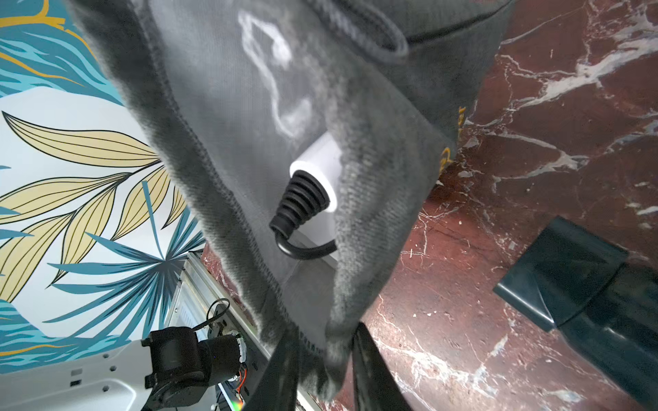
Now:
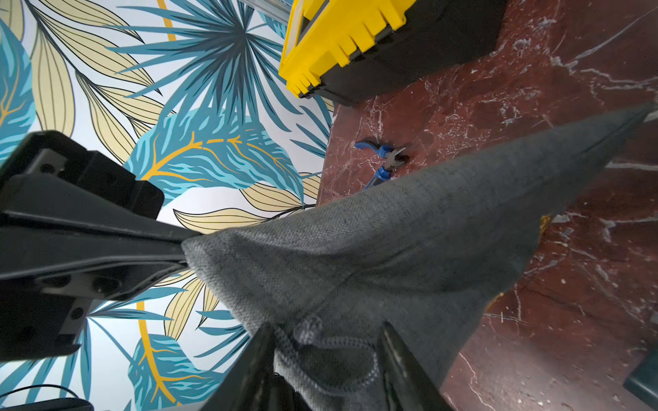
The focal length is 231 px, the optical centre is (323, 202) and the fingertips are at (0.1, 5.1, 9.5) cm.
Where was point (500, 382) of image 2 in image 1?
[402, 303]
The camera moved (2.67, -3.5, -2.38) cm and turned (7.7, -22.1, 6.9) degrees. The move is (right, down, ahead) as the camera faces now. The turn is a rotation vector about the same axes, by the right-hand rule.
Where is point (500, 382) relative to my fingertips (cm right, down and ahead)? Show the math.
In image 1: (402, 303)
Lens distortion: small
With the camera's turn undone = (402, 303) rotated by (-7.7, 22.1, -6.9) degrees = (557, 358)
Disparity in x = 557 − 500 = 57 px
Pixels from centre = 557 − 323 = 234 px
Depth = (focal length × move right − pixels from centre × move ahead) / disparity = (231 × 2.67 − 234 × (-2.38)) / 57 = (616.77 − (-556.92)) / 57 = 1173.69 / 57 = 20.6 cm
Right of the camera ≈ 15.9 cm
Down from the camera ≈ 15.0 cm
Offset = (right, down, depth) − fingertips = (15.9, 15.0, 20.6) − (0.1, 5.1, 9.5) = (15.8, 9.9, 11.1) cm
Would closing now pinch that exact spot? no
